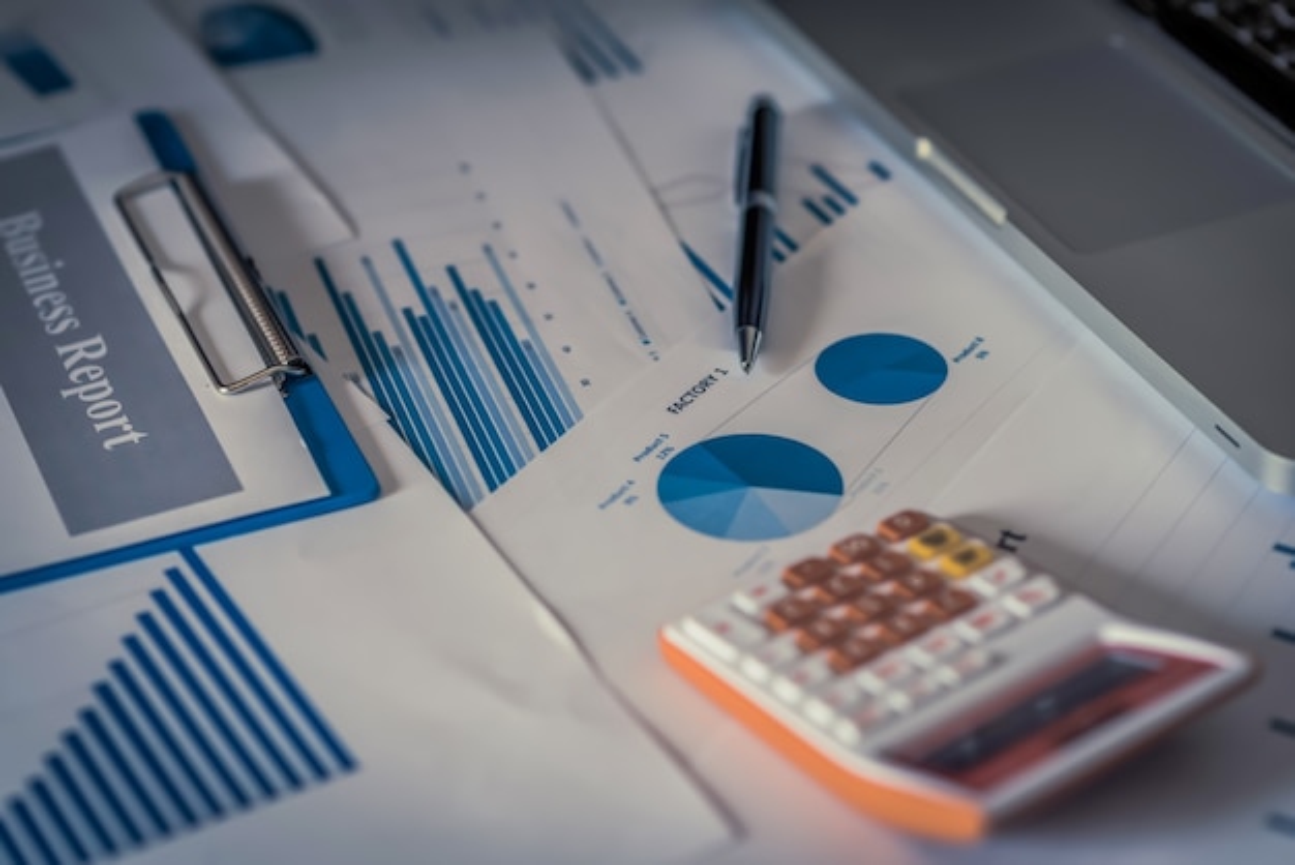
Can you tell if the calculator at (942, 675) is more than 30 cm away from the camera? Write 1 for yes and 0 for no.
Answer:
1
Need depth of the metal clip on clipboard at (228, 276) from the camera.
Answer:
Somewhere near 76.6 cm.
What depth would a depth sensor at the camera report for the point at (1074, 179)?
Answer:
Looks like 79.1 cm.
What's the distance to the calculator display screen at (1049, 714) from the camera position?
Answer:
That's 60.8 cm.
